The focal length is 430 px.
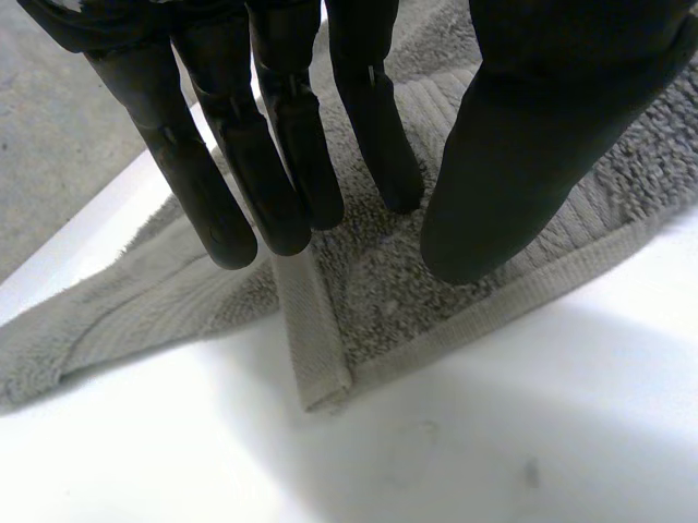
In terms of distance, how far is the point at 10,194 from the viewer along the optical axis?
1.602 feet

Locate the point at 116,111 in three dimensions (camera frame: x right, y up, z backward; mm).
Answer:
(-301, 198, -547)

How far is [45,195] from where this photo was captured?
1.674 ft

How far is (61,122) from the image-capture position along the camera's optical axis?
0.510 meters

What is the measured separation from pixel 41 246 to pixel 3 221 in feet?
0.149

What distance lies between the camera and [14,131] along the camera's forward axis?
1.584 feet

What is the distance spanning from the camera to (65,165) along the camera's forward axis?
1.706ft

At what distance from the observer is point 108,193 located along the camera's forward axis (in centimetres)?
52.5

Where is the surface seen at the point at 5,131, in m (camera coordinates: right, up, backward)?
(-0.387, 0.151, -0.478)

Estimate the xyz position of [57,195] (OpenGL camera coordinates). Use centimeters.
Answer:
(-35.8, 8.5, -51.9)

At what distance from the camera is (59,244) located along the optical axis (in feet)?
1.581

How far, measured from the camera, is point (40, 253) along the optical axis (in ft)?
1.626

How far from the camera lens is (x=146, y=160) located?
53.7 centimetres

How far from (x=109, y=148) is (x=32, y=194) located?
0.344ft
